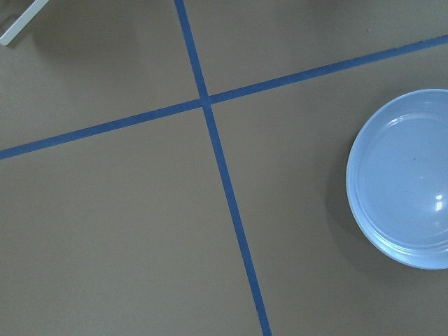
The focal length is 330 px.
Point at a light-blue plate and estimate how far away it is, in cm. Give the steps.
Pixel: (397, 166)
Edges: (397, 98), (397, 260)
Apparent span = 260 - 98 = 162 px
Real span ≈ 17.7 cm
Depth = focal length * real span / apparent span = 330 * 17.7 / 162 = 36.1 cm
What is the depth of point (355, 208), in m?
0.353
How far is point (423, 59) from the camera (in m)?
0.380
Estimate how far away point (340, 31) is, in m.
0.375
